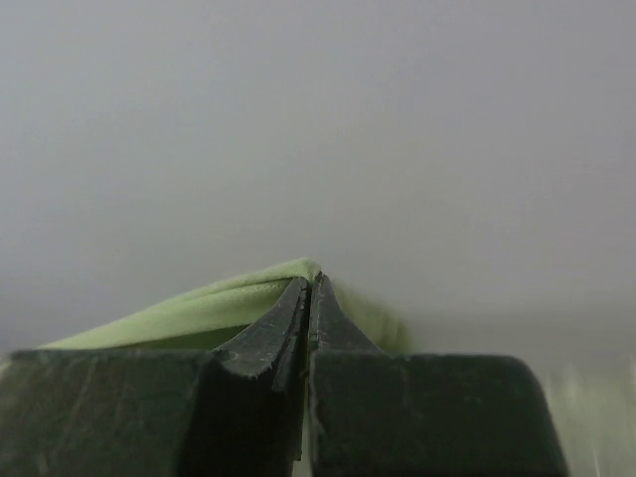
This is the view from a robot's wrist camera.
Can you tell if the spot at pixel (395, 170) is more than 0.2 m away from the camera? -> Yes.
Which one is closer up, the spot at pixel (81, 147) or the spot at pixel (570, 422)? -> spot at pixel (81, 147)
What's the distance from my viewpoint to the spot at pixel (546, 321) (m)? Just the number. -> 0.461
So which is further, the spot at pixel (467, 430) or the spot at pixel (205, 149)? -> spot at pixel (205, 149)
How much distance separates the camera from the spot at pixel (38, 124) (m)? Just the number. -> 0.424
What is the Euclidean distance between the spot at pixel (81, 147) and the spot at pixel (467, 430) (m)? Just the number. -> 0.505
